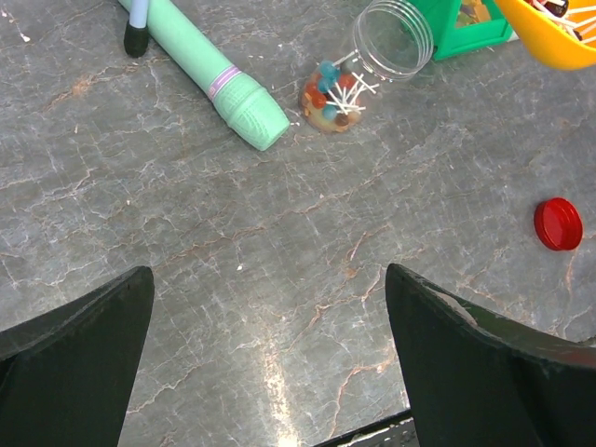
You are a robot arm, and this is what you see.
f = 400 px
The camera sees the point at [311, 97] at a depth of 373 millimeters.
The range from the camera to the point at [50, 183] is 298 millimeters.
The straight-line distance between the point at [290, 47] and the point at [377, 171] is 155 millimeters.
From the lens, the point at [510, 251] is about 468 millimeters away.
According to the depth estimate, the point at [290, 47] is 408 millimeters from the camera.
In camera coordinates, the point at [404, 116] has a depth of 447 millimeters.
